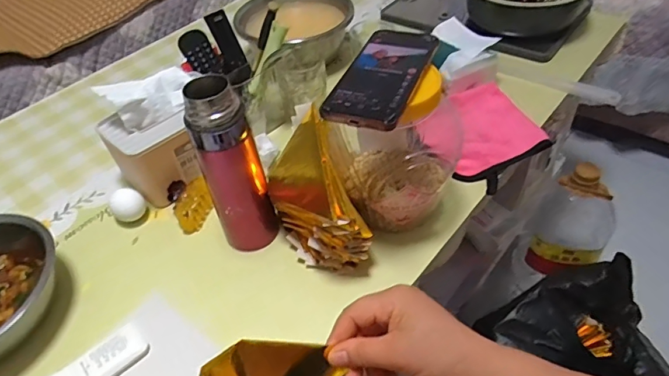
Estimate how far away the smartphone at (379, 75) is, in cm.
46.8
